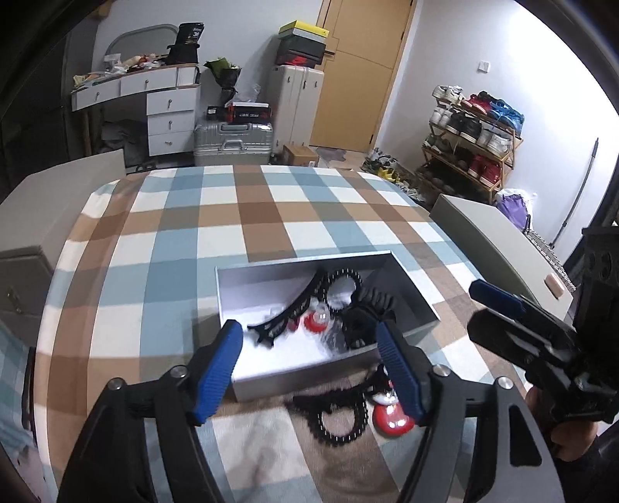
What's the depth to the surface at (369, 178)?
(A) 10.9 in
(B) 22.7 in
B
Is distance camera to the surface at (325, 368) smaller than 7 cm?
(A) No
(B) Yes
A
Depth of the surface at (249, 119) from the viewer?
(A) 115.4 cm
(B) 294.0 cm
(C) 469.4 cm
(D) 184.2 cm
A
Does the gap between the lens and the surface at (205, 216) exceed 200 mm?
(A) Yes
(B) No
A
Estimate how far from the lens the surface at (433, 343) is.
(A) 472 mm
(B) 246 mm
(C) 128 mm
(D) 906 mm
B
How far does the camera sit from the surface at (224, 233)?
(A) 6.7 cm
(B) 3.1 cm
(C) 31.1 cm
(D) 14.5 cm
C
